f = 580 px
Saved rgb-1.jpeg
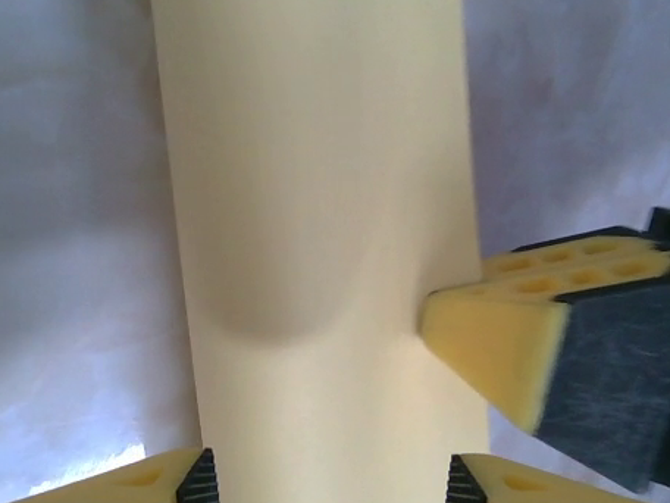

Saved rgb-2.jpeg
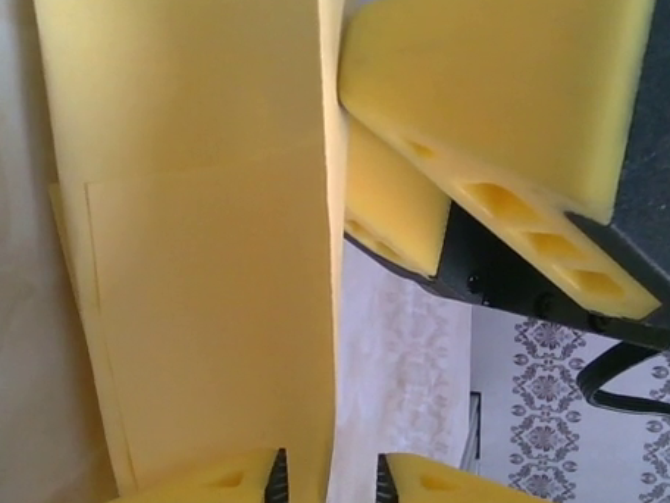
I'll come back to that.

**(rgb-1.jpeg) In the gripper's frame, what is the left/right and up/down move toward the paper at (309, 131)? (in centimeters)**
0.6 centimeters left and 4.1 centimeters up in the tool frame.

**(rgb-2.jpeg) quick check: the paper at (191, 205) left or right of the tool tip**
Left!

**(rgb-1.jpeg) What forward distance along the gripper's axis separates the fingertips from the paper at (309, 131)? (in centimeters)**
About 6.7 centimeters, forward only.

